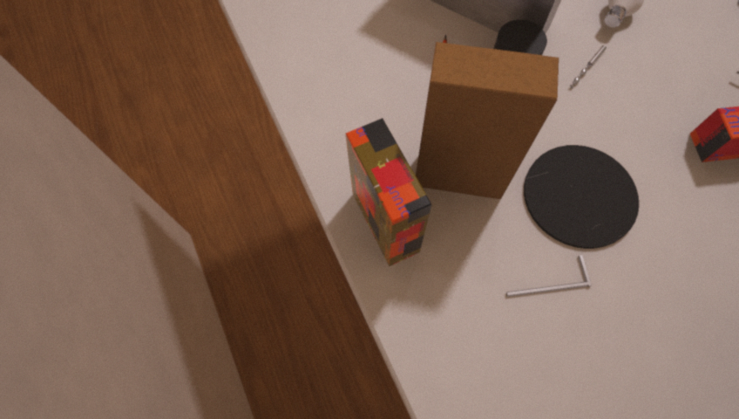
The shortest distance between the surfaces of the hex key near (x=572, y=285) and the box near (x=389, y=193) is 6.9 centimetres.
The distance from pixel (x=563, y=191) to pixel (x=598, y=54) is 14.3 centimetres.
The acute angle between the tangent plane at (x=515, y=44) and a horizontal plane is 0 deg.
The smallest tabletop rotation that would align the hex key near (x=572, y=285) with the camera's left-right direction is 7 deg.
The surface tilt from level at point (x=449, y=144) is 90 deg.
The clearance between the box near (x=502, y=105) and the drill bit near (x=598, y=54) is 10.2 centimetres.
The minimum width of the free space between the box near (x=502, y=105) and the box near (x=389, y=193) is 2.1 centimetres.
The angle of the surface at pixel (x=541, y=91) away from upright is 89 deg.
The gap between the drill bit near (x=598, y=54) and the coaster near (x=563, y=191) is 5.8 centimetres.
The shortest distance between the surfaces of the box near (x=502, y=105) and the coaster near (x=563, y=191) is 1.7 centimetres.
